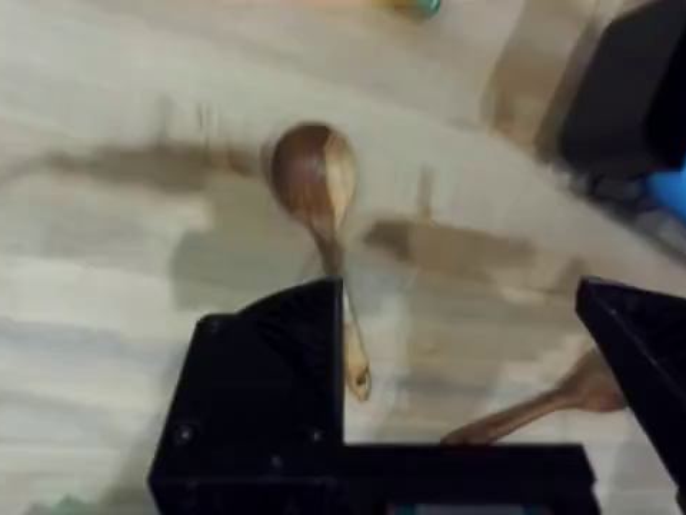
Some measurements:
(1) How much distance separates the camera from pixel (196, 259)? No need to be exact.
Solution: approx. 0.41 m
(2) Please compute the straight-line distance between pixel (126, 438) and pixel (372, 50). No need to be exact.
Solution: approx. 0.38 m
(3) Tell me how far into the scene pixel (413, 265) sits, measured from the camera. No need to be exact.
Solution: approx. 0.48 m
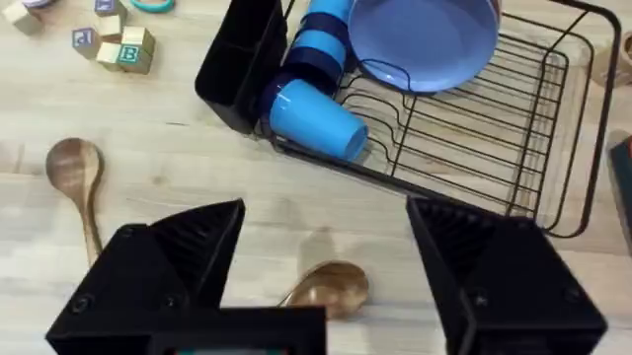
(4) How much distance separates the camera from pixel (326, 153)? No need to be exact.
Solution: approx. 0.42 m
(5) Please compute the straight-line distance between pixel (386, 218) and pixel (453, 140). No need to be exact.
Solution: approx. 0.15 m
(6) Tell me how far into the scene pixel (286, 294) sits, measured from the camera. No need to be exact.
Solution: approx. 0.46 m
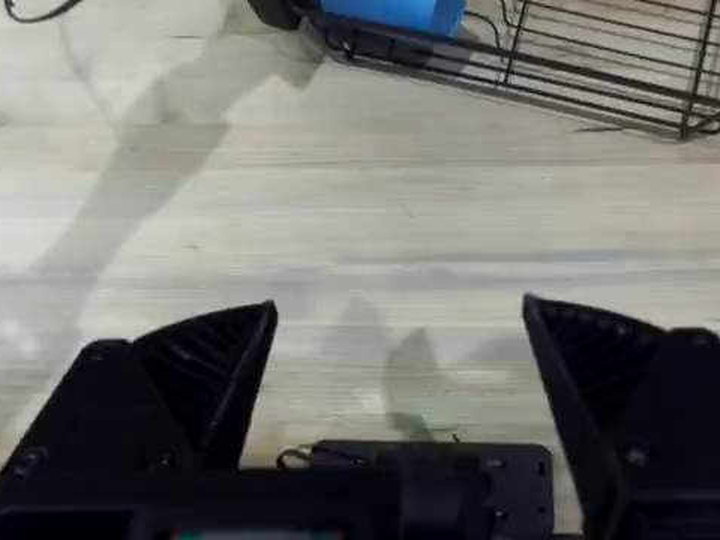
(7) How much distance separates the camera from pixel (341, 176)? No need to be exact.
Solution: approx. 0.51 m
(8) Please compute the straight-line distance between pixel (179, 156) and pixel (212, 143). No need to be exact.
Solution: approx. 0.03 m
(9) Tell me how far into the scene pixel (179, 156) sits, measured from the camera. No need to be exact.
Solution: approx. 0.53 m
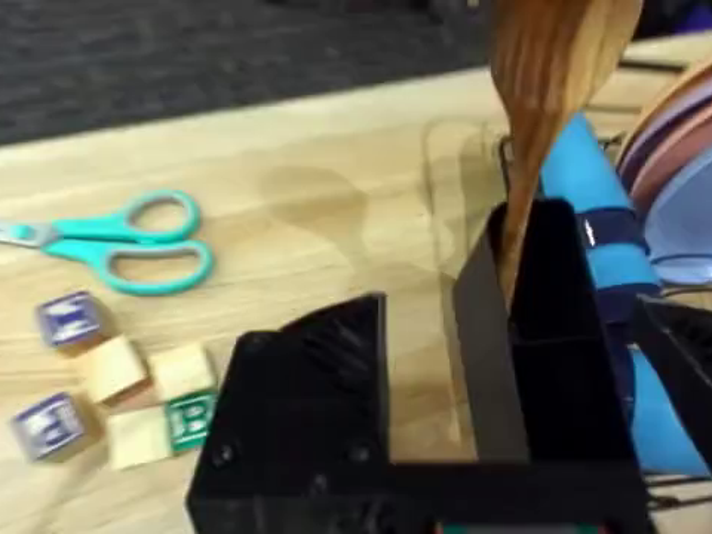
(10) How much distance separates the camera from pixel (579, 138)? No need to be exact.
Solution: approx. 0.36 m
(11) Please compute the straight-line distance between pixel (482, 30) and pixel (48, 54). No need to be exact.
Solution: approx. 1.21 m
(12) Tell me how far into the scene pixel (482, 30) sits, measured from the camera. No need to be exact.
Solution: approx. 1.66 m
